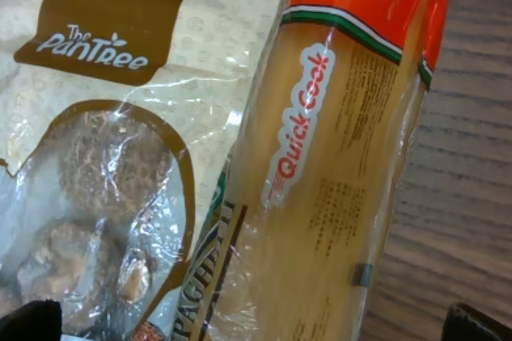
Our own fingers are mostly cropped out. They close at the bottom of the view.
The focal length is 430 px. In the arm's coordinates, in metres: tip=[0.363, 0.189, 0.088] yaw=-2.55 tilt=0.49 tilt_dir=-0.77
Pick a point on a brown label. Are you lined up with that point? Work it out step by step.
Brown label: at (113, 0)
Spot straight below the gripper: (261, 286)
Offset right in the picture: about -0.070 m
Offset up in the picture: about 0.115 m
Picture right, in the arm's axes = (cos(yaw), sin(yaw)) = (cos(-2.55), sin(-2.55)) = (-0.830, -0.558)
Picture up, in the arm's axes = (-sin(yaw), cos(yaw)) = (0.558, -0.830)
Move = offset right * picture right + offset up * picture up = -0.070 * (-0.830, -0.558) + 0.115 * (0.558, -0.830) = (0.122, -0.056) m
Goal = tip + move = (0.363, 0.189) + (0.122, -0.056) = (0.485, 0.133) m
Distance to move = sqrt(0.122^2 + (-0.056)^2) = 0.134 m
Lined up (within 0.02 m)? 0.134 >= 0.02, so no
